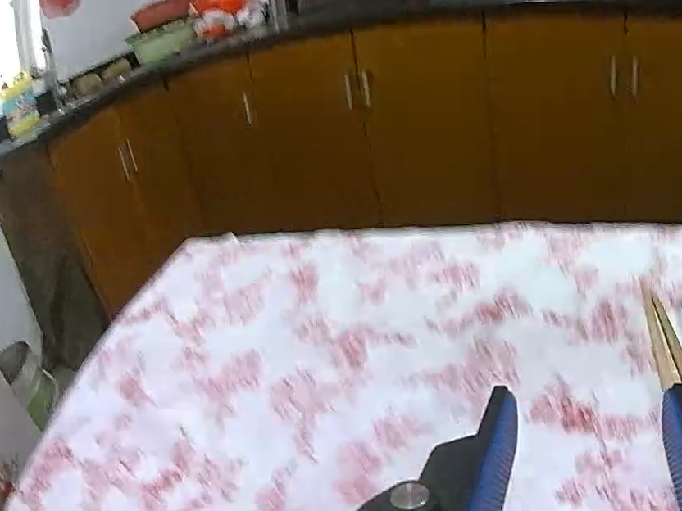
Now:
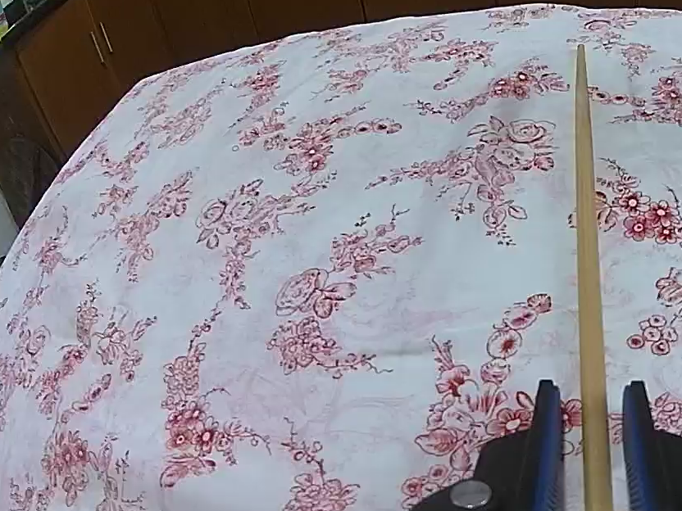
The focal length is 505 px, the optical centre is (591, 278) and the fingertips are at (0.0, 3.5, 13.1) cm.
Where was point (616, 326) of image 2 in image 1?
[549, 486]
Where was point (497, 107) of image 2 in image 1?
[481, 330]
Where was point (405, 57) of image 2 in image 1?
[414, 274]
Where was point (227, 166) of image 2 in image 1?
[285, 352]
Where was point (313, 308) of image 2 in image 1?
[364, 469]
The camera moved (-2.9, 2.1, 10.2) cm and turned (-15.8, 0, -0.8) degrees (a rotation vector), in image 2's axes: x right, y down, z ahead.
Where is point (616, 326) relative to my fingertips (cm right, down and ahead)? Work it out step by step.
Match in image 1: (549, 486)
Lens distortion: small
Without the rotation = (549, 486) rotated by (15.8, 0, 0.8) degrees = (550, 336)
Disparity in x = 550 - 616 = -66 px
Pixels from centre = 550 - 591 = -41 px
Depth = (focal length * move right - pixels from centre * move ahead) / disparity = (505 * (-2.9) - (-41) * 10.2) / (-66) = (-1464.5 - (-418.2)) / (-66) = -1046.3 / (-66) = 15.9 cm
Right of the camera = (x - centre x) * depth / focal length = (616 - 591) * 15.9 / 505 = 0.8 cm
Down from the camera = (y - centre y) * depth / focal length = (326 - 278) * 15.9 / 505 = 1.5 cm
From the fingertips = (right, down, depth) - fingertips = (0.8, 1.5, 15.9) - (0.0, 3.5, 13.1) = (0.8, -2.0, 2.8) cm
If I closed now, would that point be between the fingertips? no
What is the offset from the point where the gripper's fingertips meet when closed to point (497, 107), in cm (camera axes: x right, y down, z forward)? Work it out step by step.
Match in image 1: (481, 330)
Lens distortion: too large to triangulate
Estimated depth ~ 22.0 cm
Right of the camera ~ -4.3 cm
Down from the camera ~ -7.9 cm
From the fingertips = (right, down, depth) - fingertips = (-4.3, -7.9, 22.0) - (0.0, 3.5, 13.1) = (-4.3, -11.4, 8.9) cm
If I closed now, would that point be between the fingertips? no
